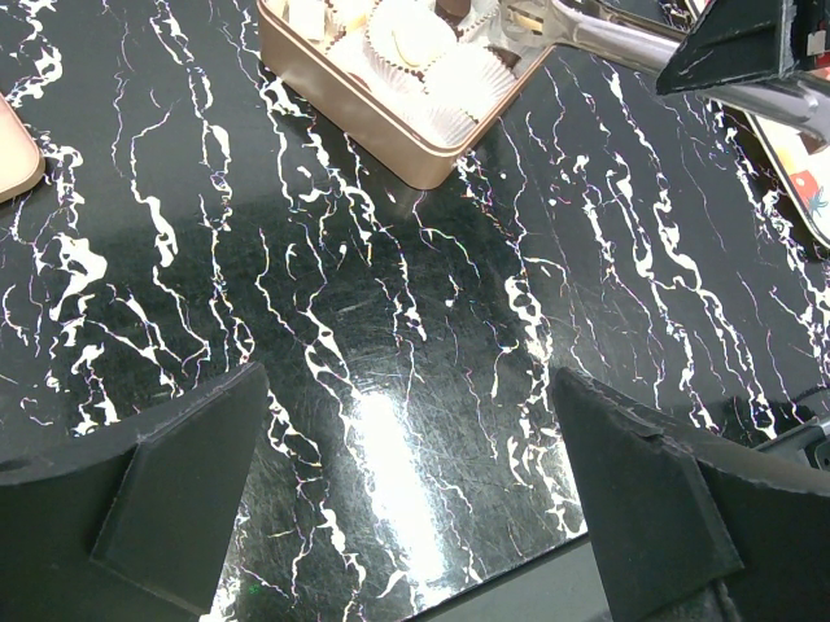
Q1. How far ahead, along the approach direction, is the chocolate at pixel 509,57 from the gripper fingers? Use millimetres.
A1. The chocolate at pixel 509,57 is 353 mm ahead.

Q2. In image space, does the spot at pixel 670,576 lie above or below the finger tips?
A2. The spot at pixel 670,576 appears below the finger tips in the image.

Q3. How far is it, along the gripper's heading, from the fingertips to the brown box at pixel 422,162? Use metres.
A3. 0.244 m along the approach axis.

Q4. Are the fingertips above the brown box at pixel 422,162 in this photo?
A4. No.

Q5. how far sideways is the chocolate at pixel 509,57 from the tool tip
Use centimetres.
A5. For the chocolate at pixel 509,57: 7.6 cm to the right.

